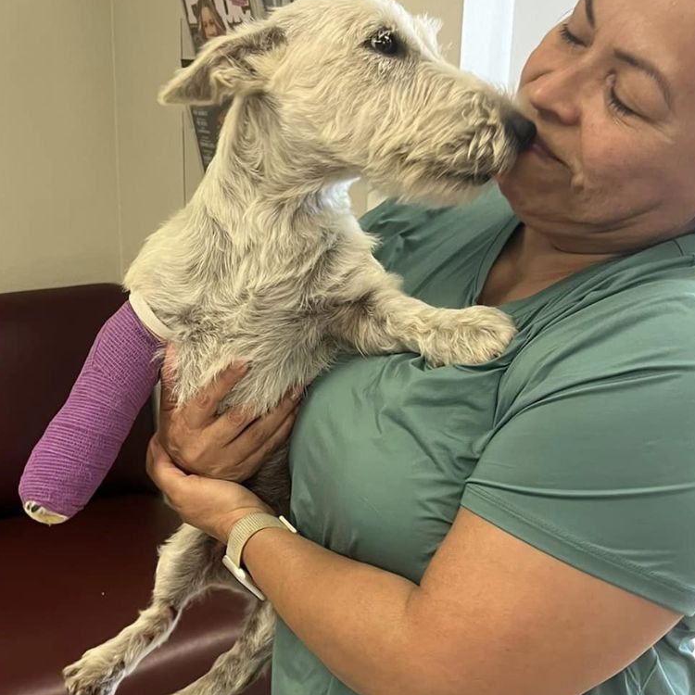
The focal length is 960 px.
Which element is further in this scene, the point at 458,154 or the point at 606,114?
the point at 458,154

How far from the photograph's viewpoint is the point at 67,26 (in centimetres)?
285

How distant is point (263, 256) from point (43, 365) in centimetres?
168

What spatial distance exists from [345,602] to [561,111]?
0.54 meters

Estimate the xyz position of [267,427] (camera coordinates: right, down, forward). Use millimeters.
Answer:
(-99, 99, 1182)

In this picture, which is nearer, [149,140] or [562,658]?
[562,658]

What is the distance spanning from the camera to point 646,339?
81cm

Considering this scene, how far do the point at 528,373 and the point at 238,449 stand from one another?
43 cm

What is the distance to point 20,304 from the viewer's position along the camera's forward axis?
8.93 feet

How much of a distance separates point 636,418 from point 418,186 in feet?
1.60

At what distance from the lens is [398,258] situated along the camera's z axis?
1.35 metres

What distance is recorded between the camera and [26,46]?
9.18 feet

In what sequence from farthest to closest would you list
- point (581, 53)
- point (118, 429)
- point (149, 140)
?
point (149, 140), point (118, 429), point (581, 53)

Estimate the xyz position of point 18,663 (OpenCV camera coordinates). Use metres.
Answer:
(-0.67, 0.64, 1.88)

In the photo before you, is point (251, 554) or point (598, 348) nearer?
point (598, 348)

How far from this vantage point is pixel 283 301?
1219 millimetres

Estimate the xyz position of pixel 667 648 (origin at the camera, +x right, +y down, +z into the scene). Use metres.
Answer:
(0.31, 0.30, 0.95)

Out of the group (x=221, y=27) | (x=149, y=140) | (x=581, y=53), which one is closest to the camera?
(x=581, y=53)

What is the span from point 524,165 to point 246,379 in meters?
0.41

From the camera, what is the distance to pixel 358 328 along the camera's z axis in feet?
3.97

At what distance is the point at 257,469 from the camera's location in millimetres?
1223

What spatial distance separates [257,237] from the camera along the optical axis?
122cm

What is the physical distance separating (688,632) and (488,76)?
1303 millimetres
